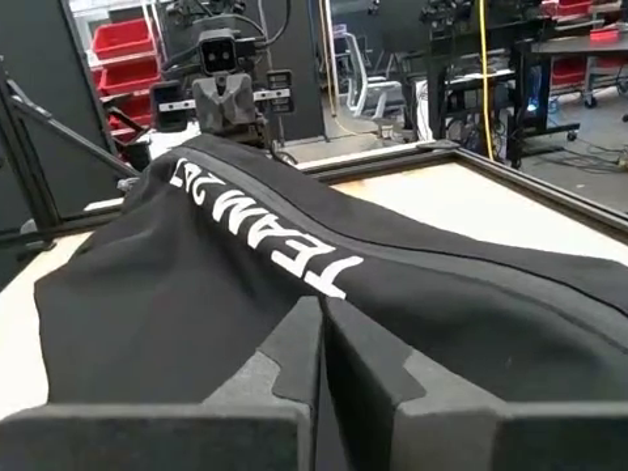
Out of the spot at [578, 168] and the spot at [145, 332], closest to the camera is the spot at [145, 332].
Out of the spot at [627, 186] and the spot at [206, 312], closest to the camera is the spot at [206, 312].
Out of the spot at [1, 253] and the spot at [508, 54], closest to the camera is the spot at [1, 253].
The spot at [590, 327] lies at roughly 154 millimeters from the camera.
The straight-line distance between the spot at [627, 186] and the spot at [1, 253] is 3330 millimeters.
